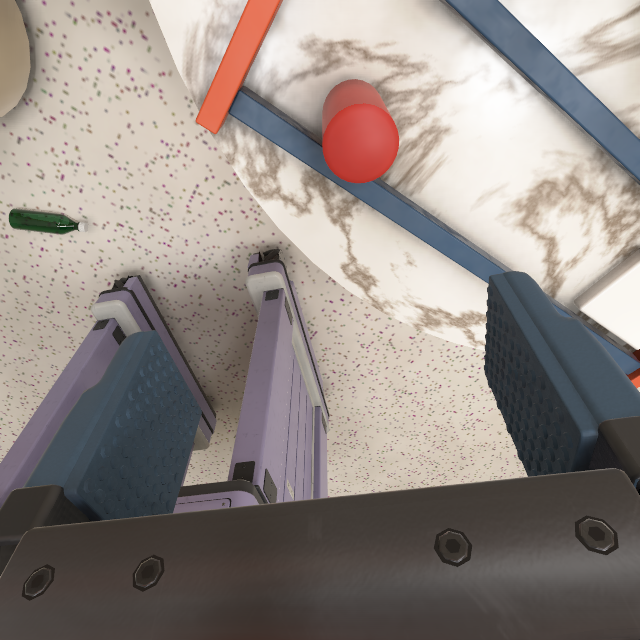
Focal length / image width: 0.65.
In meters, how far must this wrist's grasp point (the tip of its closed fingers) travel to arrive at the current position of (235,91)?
0.30

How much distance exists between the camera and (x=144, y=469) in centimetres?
10.8

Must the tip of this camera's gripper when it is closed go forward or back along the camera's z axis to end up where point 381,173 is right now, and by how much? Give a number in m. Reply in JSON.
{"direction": "forward", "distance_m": 0.191}

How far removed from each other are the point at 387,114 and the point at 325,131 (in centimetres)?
4.5

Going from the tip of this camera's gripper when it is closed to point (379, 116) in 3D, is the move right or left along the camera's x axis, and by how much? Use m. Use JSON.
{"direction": "right", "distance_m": 0.039}

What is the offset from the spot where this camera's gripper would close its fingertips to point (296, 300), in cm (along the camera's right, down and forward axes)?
(-7.6, -7.1, 120.9)

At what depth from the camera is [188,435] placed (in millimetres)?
134

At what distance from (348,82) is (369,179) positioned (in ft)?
0.34

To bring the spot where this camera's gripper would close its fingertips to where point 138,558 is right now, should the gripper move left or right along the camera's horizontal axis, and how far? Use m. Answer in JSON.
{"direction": "left", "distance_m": 0.029}

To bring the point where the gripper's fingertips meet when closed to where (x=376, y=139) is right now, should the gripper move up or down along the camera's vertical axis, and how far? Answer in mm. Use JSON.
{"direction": "up", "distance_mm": 139}

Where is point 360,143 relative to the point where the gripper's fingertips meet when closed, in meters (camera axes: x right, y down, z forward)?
(0.027, -0.137, 0.176)

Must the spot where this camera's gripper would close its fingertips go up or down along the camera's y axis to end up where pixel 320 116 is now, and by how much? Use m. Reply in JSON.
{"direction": "up", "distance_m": 0.197}

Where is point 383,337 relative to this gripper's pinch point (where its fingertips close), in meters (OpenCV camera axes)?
(0.229, 0.054, 1.418)

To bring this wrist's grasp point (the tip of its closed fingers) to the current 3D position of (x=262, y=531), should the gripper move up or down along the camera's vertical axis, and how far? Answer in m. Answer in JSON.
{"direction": "down", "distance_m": 0.022}

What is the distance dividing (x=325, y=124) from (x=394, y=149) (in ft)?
0.18

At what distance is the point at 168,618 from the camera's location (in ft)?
0.18

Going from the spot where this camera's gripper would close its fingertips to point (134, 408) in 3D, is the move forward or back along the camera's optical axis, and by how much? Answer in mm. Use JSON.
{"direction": "back", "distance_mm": 22}

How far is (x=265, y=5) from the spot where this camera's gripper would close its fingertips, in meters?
0.30

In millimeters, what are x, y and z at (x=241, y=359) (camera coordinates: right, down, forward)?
(-299, 150, 1619)

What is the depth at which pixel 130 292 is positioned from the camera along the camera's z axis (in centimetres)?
126.9
